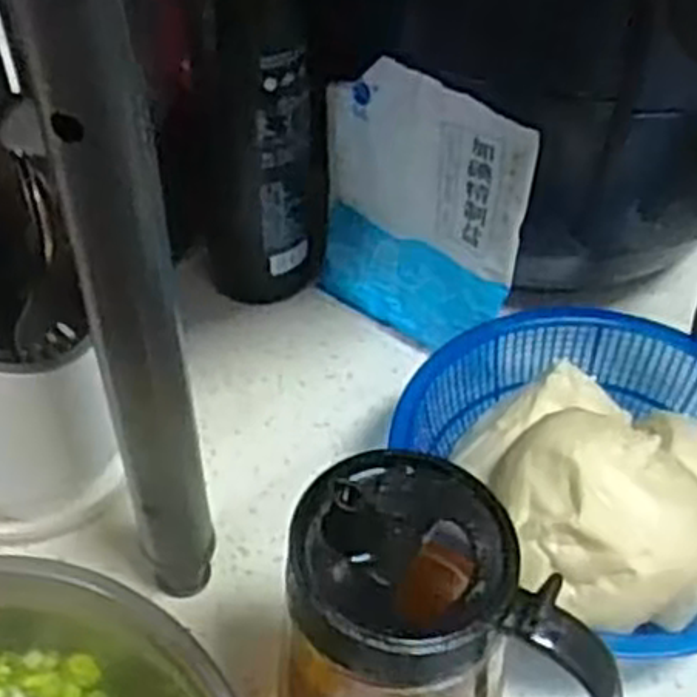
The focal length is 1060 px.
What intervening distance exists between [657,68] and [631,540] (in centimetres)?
20.0

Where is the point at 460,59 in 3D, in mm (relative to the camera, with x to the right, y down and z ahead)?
(52, -136, 510)

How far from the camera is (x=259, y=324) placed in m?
0.60

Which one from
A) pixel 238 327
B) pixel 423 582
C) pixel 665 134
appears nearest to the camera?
pixel 423 582

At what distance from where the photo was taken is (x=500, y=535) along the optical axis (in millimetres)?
335

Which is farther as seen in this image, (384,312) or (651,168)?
(384,312)

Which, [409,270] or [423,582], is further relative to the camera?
[409,270]

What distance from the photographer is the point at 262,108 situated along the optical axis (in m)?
0.52

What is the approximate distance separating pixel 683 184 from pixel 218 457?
0.869 feet

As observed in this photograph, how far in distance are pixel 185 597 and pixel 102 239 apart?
0.22m

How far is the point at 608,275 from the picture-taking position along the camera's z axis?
587 millimetres

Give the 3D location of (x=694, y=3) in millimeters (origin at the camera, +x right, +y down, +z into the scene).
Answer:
(138, -137, 437)

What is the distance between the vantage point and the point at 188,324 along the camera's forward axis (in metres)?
0.59

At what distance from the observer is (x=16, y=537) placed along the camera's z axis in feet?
1.63

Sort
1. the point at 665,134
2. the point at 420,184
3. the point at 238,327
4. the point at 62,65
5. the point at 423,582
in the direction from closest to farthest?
the point at 62,65, the point at 423,582, the point at 665,134, the point at 420,184, the point at 238,327

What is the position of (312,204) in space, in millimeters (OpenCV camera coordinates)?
(-20, -78, 580)

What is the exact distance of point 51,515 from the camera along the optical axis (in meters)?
0.50

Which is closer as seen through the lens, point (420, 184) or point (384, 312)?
point (420, 184)

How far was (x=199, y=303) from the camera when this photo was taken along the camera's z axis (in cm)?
60.2

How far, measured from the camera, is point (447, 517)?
1.120 feet

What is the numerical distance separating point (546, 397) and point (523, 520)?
0.09 m

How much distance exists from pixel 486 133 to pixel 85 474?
24.4 cm

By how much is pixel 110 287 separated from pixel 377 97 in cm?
22.5
